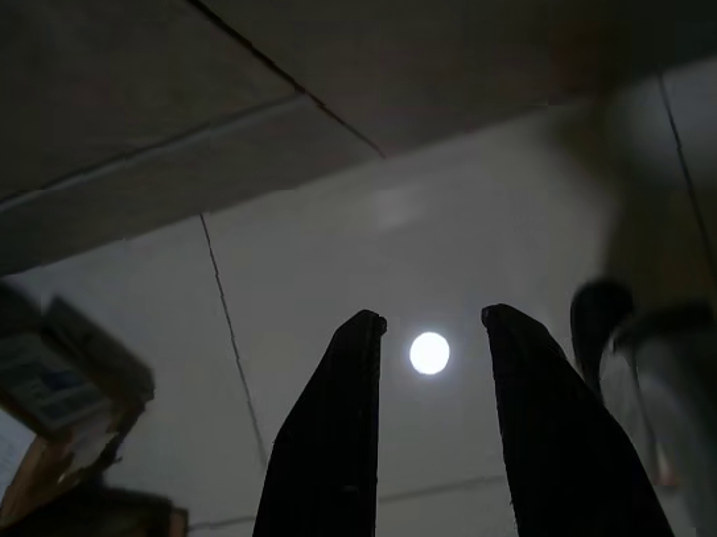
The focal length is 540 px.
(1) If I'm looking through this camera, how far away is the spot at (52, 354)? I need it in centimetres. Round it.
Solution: 72 centimetres
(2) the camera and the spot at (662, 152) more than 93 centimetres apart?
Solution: no
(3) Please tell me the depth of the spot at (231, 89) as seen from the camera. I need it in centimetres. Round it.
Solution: 30 centimetres
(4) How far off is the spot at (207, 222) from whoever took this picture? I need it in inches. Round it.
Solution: 29 inches
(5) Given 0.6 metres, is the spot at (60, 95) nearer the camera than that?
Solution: yes
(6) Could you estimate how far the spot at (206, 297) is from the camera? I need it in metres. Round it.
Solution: 0.74 metres
